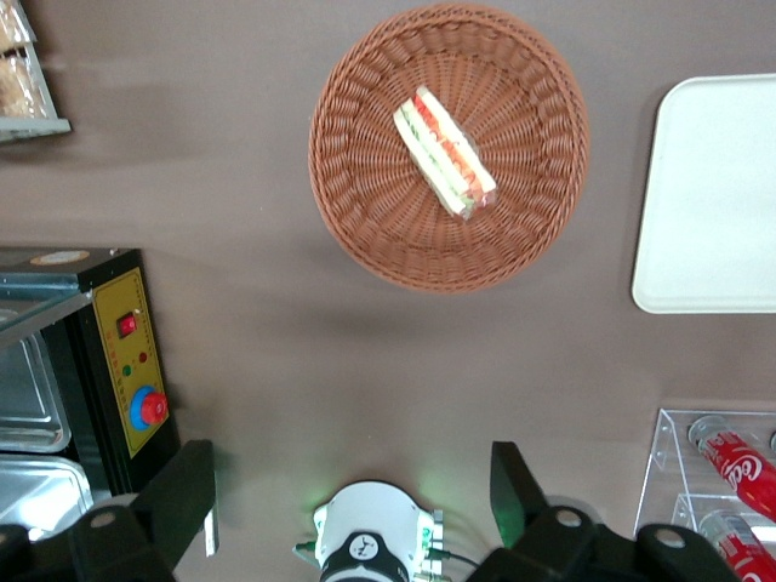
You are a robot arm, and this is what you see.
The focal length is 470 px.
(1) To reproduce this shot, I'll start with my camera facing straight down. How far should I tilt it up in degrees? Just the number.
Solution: 20
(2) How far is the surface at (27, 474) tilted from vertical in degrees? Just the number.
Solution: 88
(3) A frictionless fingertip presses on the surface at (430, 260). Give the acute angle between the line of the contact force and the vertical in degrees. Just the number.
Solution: 52
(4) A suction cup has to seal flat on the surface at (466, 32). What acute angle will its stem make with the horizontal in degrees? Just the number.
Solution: 27
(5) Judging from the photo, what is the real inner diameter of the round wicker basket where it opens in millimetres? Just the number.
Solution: 272
